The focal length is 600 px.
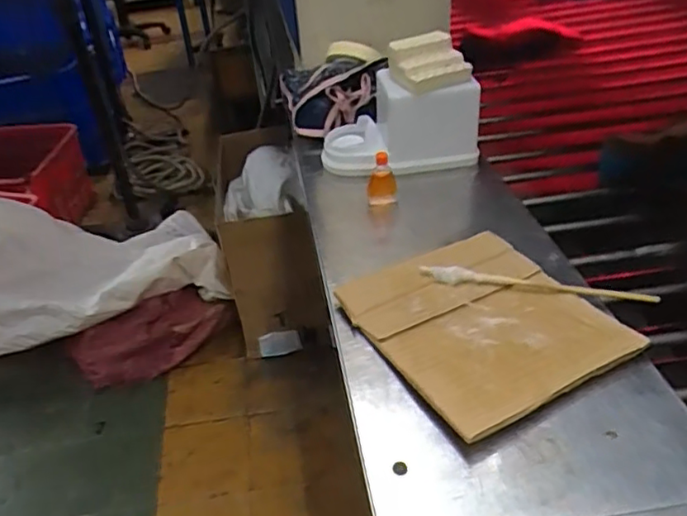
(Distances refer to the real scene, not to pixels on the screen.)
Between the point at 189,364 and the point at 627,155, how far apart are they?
47.51 inches

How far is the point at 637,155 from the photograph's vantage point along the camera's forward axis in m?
0.80

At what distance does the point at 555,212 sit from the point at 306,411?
902mm

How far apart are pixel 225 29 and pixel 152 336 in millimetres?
1348

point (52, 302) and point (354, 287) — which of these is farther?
point (52, 302)

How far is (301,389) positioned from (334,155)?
894 millimetres

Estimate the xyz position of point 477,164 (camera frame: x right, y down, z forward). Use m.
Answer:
(0.169, -0.119, 0.781)

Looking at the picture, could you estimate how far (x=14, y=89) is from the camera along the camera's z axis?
2.04m

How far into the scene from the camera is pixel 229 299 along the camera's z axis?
66.51 inches

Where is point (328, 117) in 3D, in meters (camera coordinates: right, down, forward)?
(-0.021, -0.193, 0.829)

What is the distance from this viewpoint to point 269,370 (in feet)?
5.30

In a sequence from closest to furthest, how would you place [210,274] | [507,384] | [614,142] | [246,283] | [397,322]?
[507,384], [397,322], [614,142], [246,283], [210,274]

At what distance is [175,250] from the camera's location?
1730mm

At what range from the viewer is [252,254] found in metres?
1.43

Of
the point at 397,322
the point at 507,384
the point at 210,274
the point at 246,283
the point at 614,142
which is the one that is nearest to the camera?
the point at 507,384

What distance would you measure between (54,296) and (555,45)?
1336 mm

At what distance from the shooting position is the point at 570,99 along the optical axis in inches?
40.53

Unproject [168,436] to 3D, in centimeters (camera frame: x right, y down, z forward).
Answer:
(-42.3, 43.2, 143.9)

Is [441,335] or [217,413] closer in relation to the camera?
[441,335]

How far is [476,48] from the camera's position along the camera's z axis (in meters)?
1.11

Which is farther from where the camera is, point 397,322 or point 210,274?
point 210,274

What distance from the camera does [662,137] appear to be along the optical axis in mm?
798

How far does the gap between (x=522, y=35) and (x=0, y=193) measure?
4.926 feet
